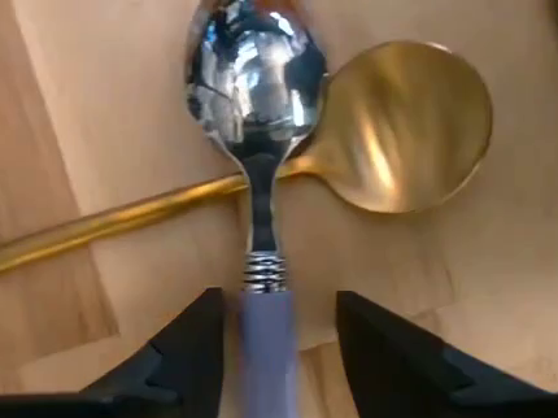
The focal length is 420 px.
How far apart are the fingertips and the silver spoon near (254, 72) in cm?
6 centimeters.
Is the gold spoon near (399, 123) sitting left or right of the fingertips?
Right.
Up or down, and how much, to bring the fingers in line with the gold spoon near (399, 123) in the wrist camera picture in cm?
Up 5 centimeters.
